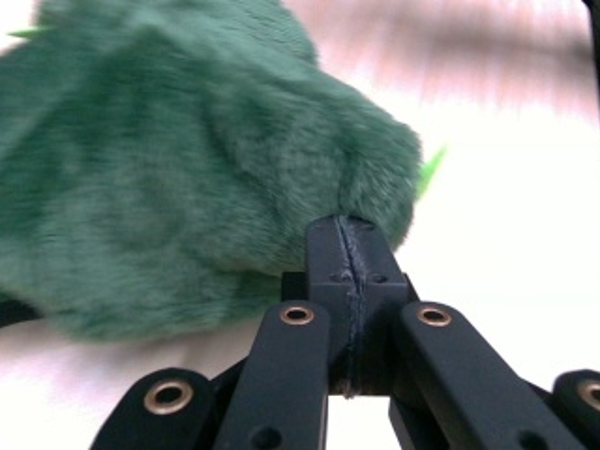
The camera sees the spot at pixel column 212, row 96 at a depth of 12.9 centimeters.
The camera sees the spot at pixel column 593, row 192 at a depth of 20.7 centimeters.
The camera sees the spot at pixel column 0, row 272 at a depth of 9.7 centimeters.
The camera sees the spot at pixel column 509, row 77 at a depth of 24.9 centimeters.
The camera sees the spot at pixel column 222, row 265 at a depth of 11.2 centimeters.
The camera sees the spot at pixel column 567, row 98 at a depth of 24.6 centimeters.
